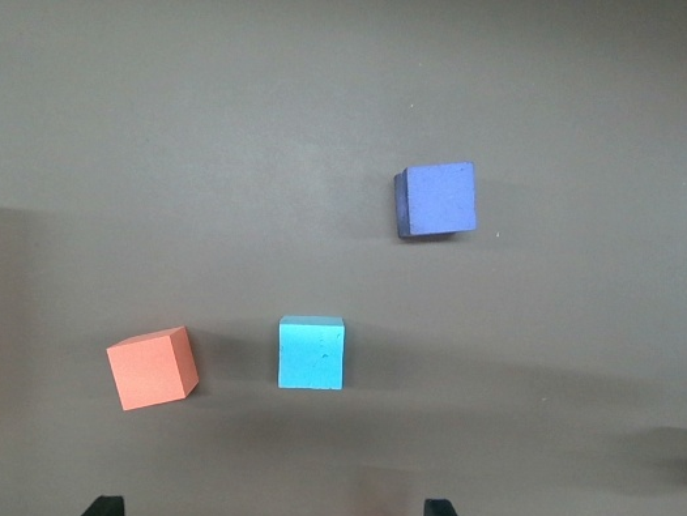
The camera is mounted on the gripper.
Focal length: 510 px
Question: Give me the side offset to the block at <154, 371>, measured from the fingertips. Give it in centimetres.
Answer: 12.9 left

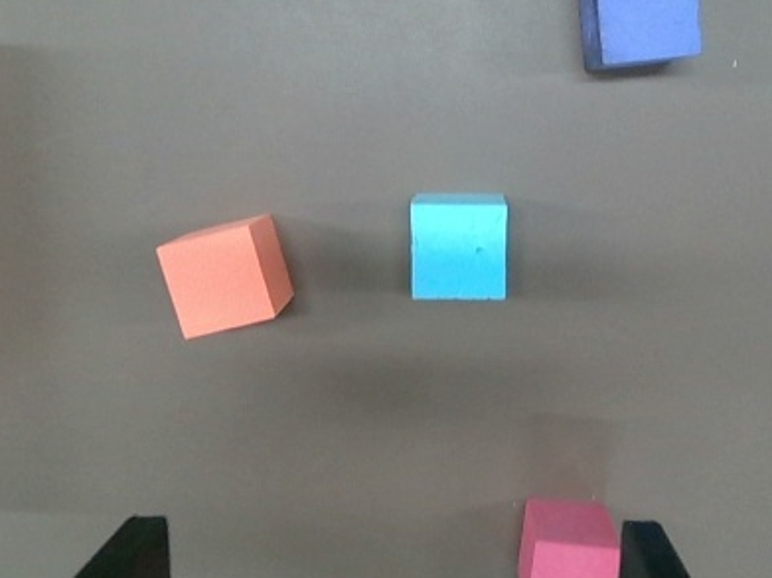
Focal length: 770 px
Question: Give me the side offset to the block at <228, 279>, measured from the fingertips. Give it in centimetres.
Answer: 12.4 left

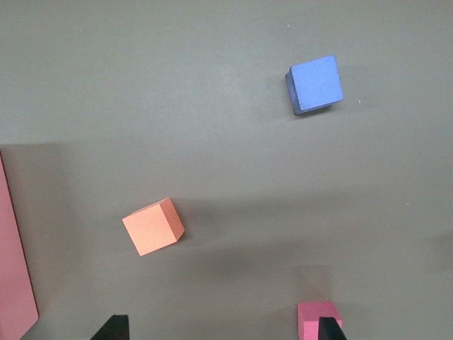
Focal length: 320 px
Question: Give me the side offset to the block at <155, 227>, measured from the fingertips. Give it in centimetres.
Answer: 11.7 left

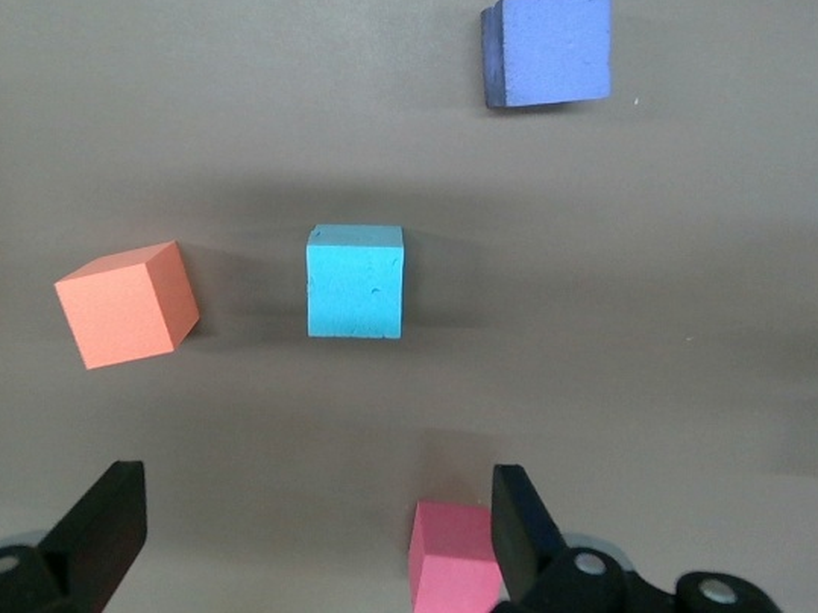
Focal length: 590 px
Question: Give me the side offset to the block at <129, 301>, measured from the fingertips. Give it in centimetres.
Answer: 13.0 left

